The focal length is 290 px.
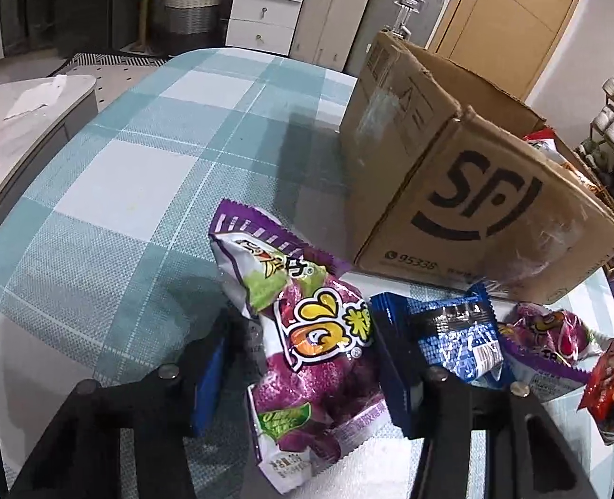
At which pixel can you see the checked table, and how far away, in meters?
(122, 189), 0.176 meters

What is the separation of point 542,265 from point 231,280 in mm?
204

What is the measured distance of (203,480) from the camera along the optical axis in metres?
0.095

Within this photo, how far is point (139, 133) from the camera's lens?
0.703 ft

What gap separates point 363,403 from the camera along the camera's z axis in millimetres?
96

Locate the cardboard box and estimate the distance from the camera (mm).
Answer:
(469, 189), 120 mm

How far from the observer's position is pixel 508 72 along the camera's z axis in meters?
1.717

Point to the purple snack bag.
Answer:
[307,361]

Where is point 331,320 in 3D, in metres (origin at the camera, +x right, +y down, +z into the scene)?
(0.009, 0.026, 0.106)

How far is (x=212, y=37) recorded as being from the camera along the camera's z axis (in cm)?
141.0

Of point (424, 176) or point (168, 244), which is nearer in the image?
point (424, 176)

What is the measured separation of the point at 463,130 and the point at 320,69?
382 millimetres

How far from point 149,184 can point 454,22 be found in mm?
2402

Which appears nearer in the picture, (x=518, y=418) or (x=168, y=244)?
(x=518, y=418)

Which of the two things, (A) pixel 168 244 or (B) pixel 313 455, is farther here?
(A) pixel 168 244

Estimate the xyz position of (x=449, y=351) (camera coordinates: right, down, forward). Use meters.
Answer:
(0.076, 0.055, 0.137)

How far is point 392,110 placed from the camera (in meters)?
0.155

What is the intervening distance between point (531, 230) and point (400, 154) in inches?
3.60

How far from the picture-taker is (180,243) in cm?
16.6

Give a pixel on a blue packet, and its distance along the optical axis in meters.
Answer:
(455, 337), 0.141 meters

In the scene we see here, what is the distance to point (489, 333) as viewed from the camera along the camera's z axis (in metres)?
0.145
